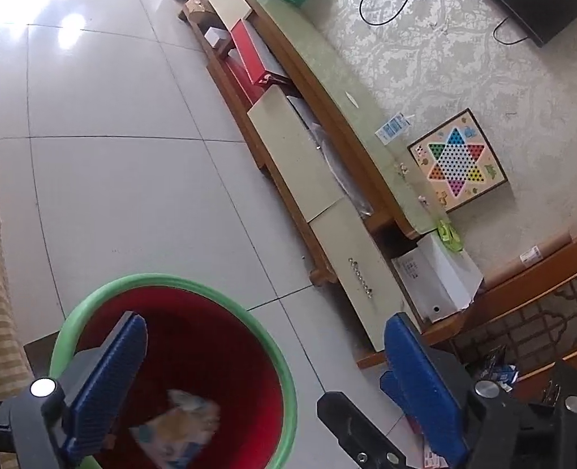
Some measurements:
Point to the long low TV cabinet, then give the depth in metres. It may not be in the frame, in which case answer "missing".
(323, 112), 1.04 metres
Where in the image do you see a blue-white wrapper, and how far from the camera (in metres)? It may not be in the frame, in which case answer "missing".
(179, 434), 0.34 metres
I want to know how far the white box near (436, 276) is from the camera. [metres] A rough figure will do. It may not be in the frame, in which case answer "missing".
0.96
